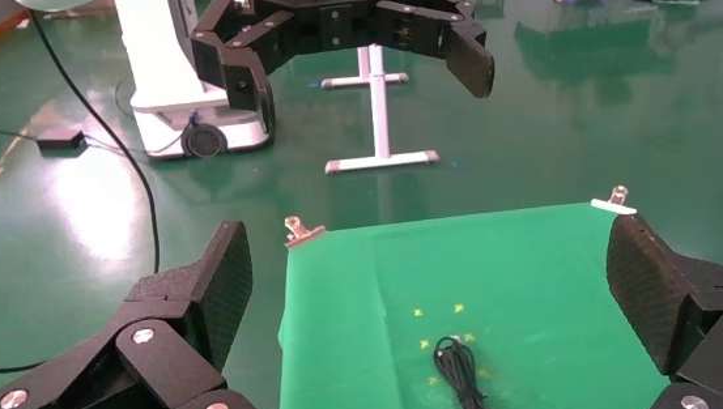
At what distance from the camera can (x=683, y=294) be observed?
4.27 inches

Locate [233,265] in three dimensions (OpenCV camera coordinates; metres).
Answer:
(-0.030, 0.014, 0.135)

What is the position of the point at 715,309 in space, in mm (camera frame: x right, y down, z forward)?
(66, 19, 102)

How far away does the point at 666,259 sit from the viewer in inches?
4.69

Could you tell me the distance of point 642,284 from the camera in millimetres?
126

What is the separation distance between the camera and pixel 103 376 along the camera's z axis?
0.326 feet

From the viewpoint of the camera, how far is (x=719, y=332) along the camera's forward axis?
0.09m

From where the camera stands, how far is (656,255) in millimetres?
121

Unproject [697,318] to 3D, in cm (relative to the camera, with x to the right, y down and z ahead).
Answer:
(6.4, 2.2, 10.5)

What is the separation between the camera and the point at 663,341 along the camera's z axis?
0.383 ft

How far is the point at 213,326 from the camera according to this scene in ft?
0.39

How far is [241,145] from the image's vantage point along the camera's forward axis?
151.1 cm
